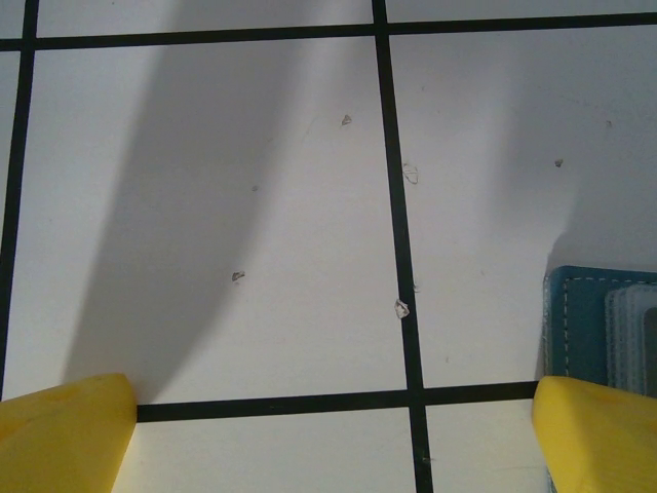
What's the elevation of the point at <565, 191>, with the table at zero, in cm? approximately 0.0 centimetres
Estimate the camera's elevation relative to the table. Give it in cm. approximately 10.1 centimetres
